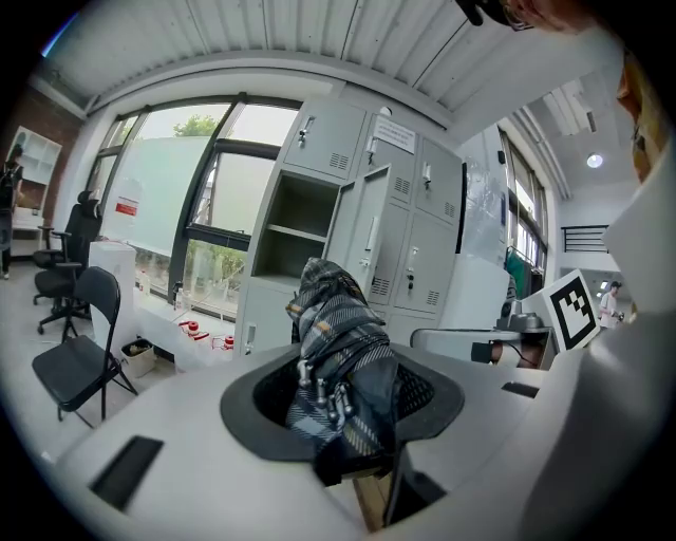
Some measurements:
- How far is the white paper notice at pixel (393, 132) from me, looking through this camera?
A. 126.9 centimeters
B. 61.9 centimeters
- B
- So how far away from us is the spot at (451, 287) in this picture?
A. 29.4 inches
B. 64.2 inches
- A
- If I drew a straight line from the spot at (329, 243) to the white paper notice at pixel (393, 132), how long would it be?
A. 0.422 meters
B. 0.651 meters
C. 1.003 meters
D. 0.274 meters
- B
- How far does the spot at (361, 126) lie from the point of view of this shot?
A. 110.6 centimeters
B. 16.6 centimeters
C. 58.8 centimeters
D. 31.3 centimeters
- C
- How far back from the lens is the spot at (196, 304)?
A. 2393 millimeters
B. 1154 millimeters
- B
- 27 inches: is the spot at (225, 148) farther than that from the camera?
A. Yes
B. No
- A
